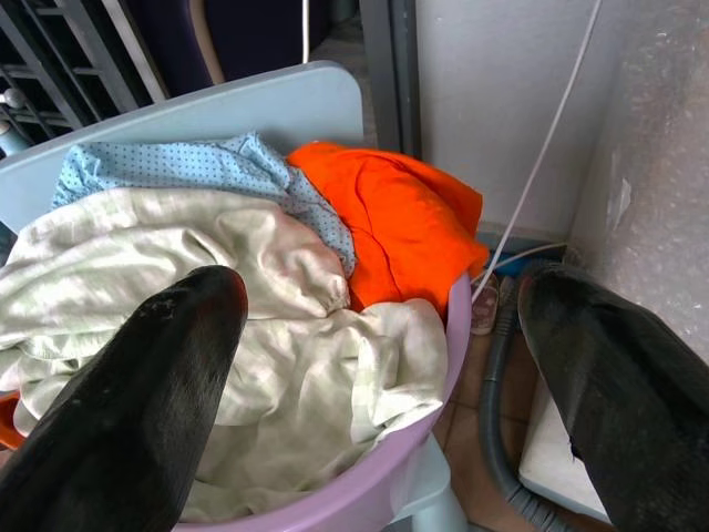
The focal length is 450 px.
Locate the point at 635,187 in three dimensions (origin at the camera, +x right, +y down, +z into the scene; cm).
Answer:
(17.3, -4.7, 27.4)

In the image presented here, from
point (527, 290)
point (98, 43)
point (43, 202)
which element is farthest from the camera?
point (98, 43)

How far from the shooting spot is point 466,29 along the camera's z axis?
755mm

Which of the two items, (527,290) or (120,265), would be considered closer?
(527,290)

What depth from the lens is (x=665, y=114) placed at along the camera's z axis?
0.773 ft

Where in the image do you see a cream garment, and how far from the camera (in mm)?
(277, 366), 310 mm

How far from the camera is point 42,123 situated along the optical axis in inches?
45.93

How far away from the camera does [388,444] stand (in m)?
0.234

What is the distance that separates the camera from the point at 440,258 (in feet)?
1.035

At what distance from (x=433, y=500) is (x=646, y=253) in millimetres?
374

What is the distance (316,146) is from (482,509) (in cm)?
67.8

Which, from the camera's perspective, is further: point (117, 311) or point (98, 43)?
point (98, 43)

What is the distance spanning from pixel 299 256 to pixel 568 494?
59.2 cm

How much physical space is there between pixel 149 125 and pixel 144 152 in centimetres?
3.2

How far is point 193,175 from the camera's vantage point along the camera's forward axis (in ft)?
1.304

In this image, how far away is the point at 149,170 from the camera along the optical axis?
0.391m

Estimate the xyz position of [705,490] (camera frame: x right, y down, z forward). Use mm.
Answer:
(42, 28, 54)

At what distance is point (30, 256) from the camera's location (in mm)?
339
